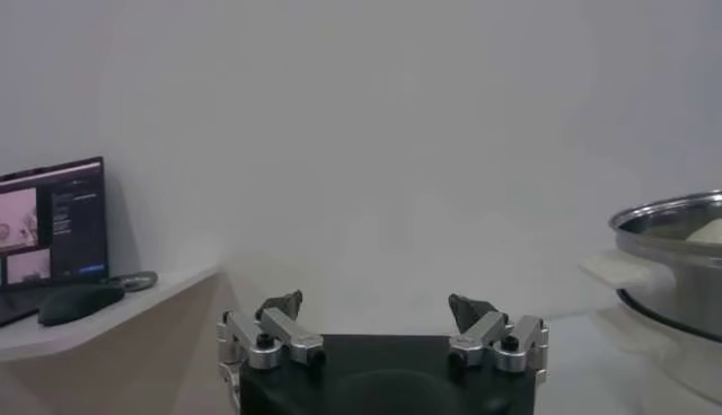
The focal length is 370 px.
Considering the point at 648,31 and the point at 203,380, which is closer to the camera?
the point at 648,31

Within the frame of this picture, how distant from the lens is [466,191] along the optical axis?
2.241 ft

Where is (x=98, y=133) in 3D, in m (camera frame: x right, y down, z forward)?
(-0.565, -0.161, 0.787)

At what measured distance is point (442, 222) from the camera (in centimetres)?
69.3

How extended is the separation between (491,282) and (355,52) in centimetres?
49.9

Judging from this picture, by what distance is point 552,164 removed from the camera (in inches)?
25.95

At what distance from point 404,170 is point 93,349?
80.2 cm

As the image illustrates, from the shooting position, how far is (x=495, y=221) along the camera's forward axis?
2.228ft

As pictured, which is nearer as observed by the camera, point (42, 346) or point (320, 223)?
point (42, 346)

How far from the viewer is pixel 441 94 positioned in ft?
2.23

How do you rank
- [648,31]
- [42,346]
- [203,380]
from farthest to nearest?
[203,380]
[648,31]
[42,346]

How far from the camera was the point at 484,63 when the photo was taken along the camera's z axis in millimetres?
665

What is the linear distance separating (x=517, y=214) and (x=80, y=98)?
927mm

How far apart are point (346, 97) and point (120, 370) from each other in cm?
78.2

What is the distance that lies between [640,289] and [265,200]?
2.015 feet

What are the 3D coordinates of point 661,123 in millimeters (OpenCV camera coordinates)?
(512, -146, 629)

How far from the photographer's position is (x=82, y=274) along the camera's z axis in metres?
0.74

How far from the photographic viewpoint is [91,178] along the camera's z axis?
755 millimetres

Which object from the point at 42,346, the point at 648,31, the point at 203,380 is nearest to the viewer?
the point at 42,346

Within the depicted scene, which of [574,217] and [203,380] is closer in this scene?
[574,217]

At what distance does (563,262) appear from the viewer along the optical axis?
0.67 meters

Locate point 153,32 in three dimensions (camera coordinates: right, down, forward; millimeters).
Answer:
(-428, -362, 752)

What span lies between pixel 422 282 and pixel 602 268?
0.39m
